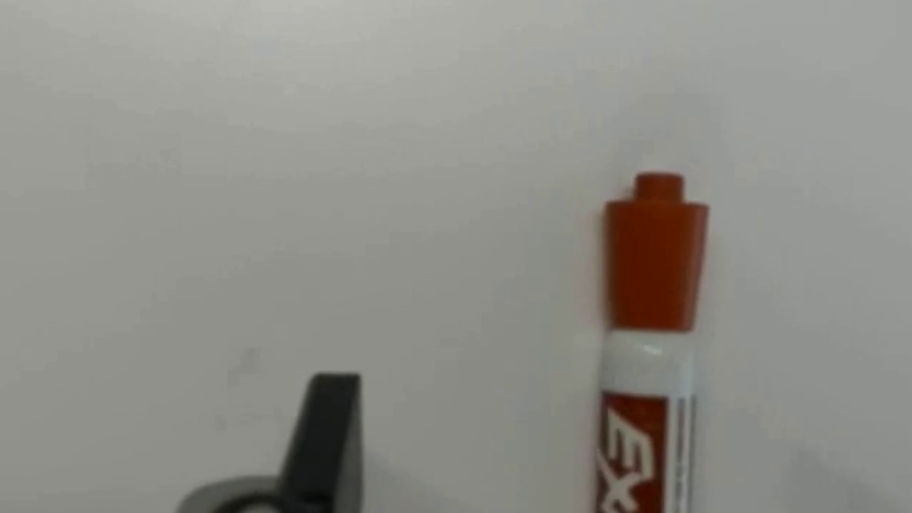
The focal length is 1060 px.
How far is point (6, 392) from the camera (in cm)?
18.4
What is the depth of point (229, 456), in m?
0.190
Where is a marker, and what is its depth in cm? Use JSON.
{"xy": [656, 222], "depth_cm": 18.7}
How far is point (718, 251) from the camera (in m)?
0.201
